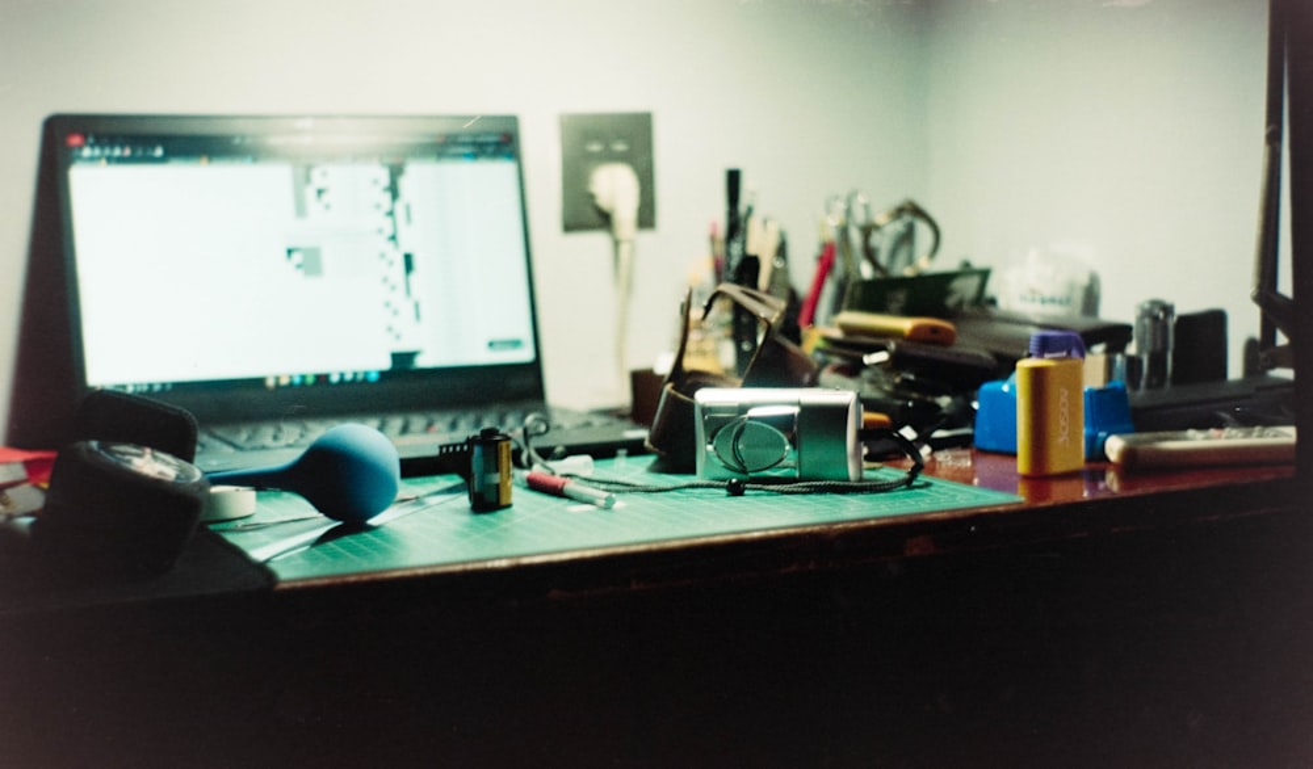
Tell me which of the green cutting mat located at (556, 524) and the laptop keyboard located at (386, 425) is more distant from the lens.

laptop keyboard

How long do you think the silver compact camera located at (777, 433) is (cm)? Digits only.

10

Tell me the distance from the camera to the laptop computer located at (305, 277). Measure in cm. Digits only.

128

